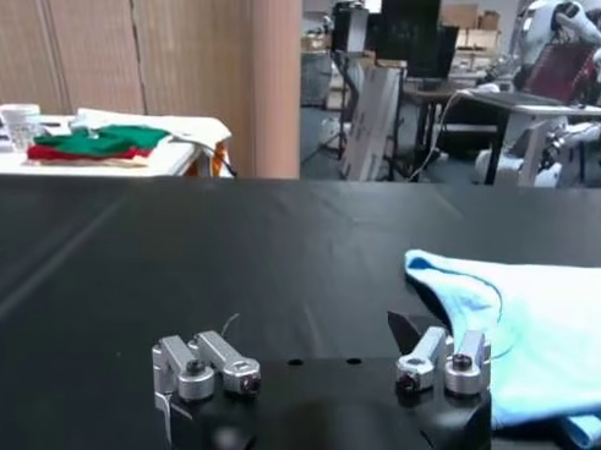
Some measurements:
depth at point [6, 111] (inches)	33
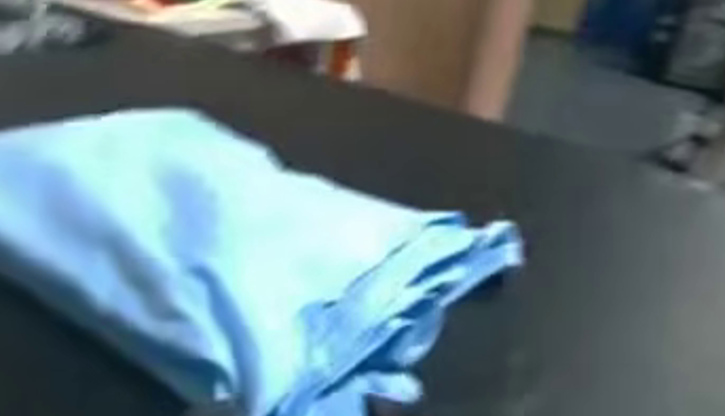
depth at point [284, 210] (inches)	13
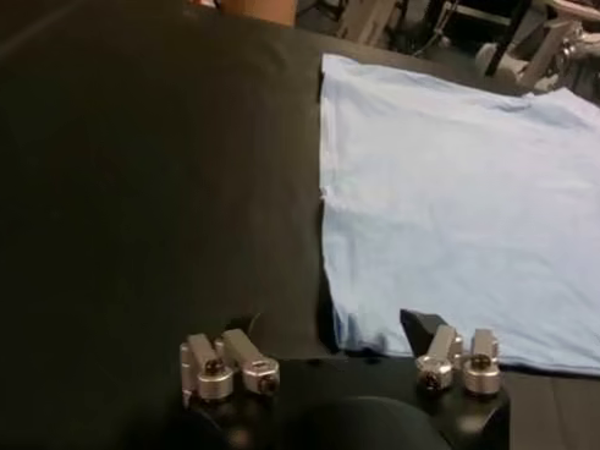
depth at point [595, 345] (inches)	11
